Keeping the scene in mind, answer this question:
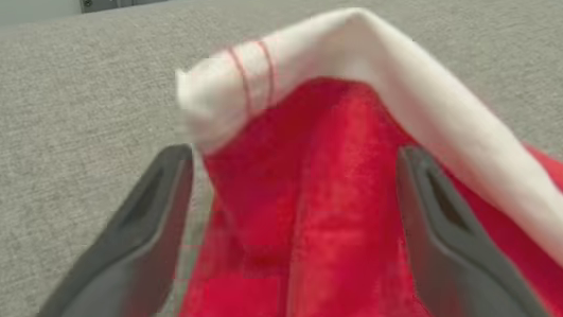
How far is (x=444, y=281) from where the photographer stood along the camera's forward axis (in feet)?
0.255

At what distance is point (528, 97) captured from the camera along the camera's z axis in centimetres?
21.1

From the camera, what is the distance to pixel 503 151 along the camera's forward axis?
9.8cm

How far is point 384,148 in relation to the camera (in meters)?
0.102

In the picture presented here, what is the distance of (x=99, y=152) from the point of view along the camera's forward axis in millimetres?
162

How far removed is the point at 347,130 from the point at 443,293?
36 mm

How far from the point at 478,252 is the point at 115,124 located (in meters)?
0.131

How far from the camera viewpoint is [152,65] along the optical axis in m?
0.201

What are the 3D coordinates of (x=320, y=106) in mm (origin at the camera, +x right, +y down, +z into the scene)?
(8, -11, 103)

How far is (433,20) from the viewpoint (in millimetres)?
253

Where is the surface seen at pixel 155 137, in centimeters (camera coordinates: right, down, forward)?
(-4.1, -0.7, 17.0)

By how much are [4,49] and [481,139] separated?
0.185 metres

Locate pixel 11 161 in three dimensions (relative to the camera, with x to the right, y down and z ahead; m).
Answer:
(-0.082, 0.001, 0.155)

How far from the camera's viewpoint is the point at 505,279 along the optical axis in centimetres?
7.2

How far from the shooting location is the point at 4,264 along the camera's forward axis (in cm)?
13.1

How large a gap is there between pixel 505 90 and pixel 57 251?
0.582 ft

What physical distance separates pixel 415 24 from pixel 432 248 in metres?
0.190
